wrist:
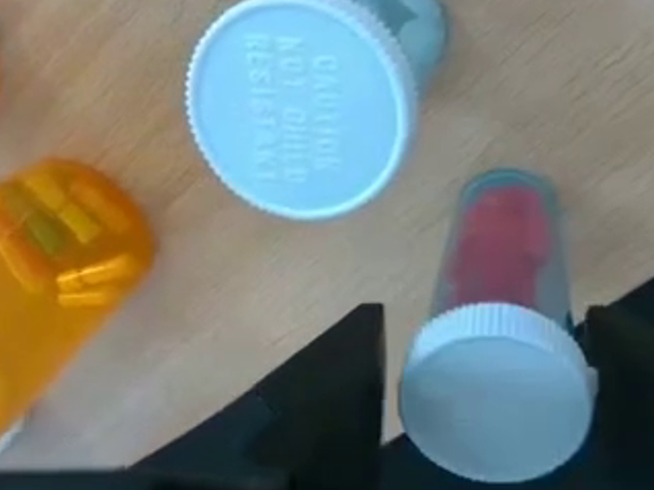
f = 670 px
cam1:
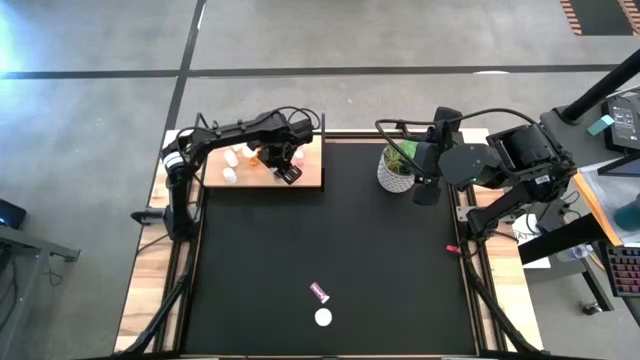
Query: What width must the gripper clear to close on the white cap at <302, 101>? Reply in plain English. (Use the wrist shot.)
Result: The white cap at <302, 101>: about 1.0 inches.
